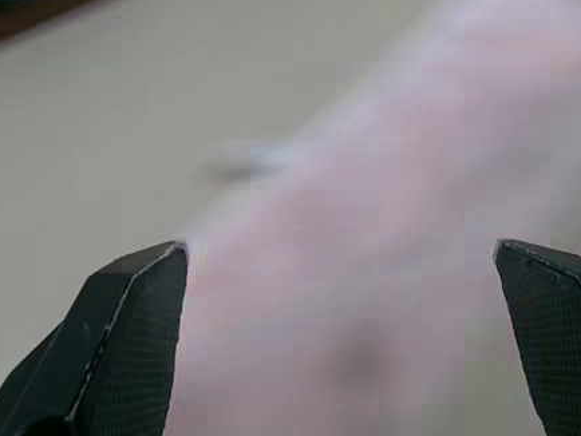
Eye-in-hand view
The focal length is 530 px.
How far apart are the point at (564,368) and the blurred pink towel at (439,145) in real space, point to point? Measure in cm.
18.0cm

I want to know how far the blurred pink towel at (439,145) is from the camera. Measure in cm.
24.7cm

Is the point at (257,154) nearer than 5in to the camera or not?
No

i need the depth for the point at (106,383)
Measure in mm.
64mm

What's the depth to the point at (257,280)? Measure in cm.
20.4cm

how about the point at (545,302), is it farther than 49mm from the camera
Yes

